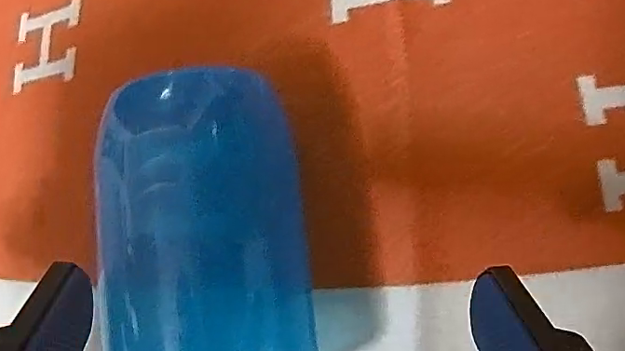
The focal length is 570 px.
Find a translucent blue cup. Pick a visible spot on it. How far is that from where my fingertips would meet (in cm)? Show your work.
Where the fingertips would meet: at (283, 286), depth ≈ 12.9 cm
Translucent blue cup: at (205, 268), depth ≈ 15.8 cm
Forward = object depth - fingertip depth = 15.8 - 12.9 = 2.9 cm
Right of the fingertips ≈ -2.2 cm
Down from the fingertips ≈ 0.3 cm
Total distance = √(forward² + right² + down²) = √(2.9² + (-2.2)² + 0.3²) = 3.7 cm
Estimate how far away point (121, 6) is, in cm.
26.1
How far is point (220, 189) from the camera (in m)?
0.16
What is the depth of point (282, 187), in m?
0.17
